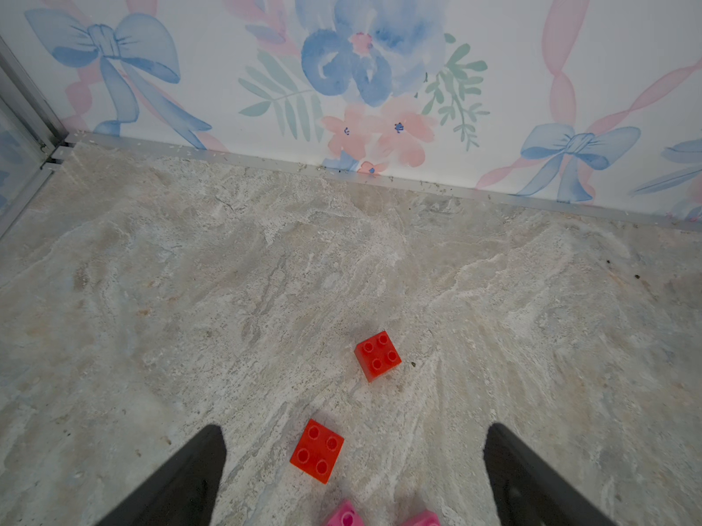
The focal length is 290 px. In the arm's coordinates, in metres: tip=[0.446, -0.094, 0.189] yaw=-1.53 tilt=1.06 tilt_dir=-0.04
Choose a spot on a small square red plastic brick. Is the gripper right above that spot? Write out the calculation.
Small square red plastic brick: at (319, 446)
Going straight down, the gripper lands at: (326, 458)
Gap right in the picture ≈ -0.006 m
Gap up in the picture ≈ 0.007 m
Picture right, in the arm's axes = (cos(yaw), sin(yaw)) = (cos(-1.53), sin(-1.53)) = (0.041, -0.999)
Picture up, in the arm's axes = (-sin(yaw), cos(yaw)) = (0.999, 0.041)
Move = gap right · picture right + gap up · picture up = -0.006 · (0.041, -0.999) + 0.007 · (0.999, 0.041) = (0.007, 0.006) m
Goal = tip + move = (0.446, -0.094) + (0.007, 0.006) = (0.453, -0.088) m
Length of the move = √(0.007² + 0.006²) = 0.009 m
Lined up (within 0.02 m)? 0.009 < 0.02, so yes
